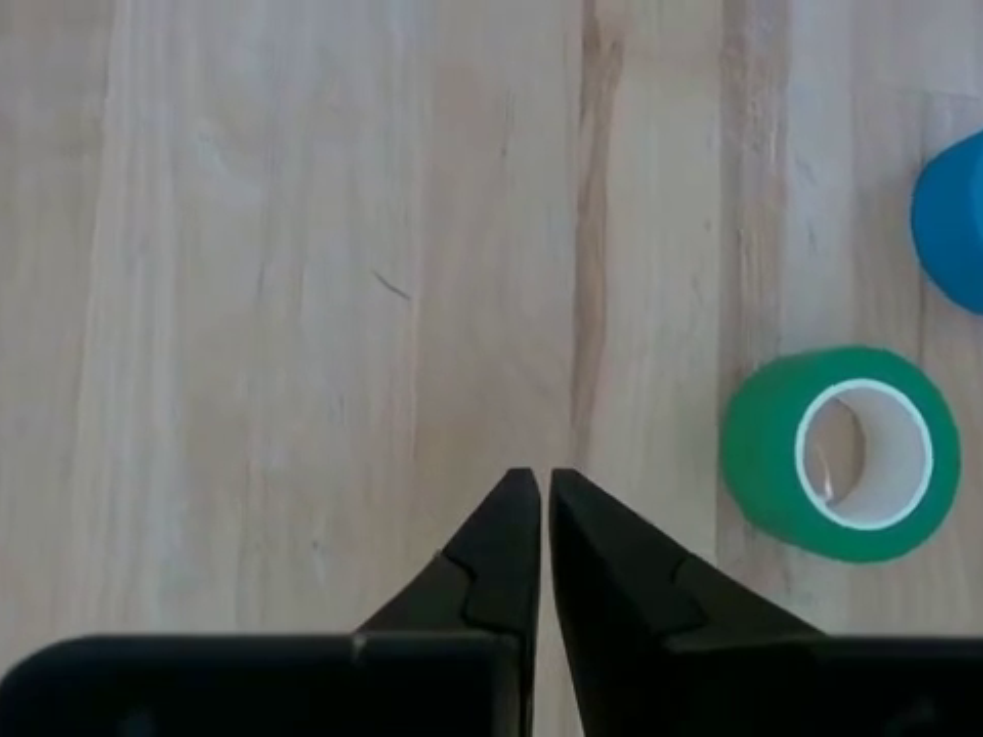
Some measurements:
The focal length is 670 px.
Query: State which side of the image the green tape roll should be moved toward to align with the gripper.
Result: left
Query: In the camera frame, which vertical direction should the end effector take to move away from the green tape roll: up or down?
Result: up
